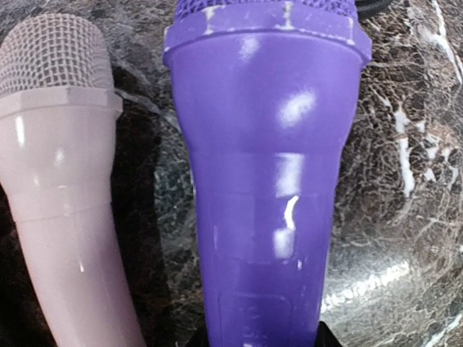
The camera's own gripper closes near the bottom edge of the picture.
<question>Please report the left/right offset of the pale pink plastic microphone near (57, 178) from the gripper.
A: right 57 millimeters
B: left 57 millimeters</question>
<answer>B</answer>
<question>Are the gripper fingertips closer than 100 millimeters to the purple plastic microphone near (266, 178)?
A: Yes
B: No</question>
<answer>A</answer>
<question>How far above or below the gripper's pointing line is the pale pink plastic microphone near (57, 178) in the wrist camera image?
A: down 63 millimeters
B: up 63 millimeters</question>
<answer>B</answer>
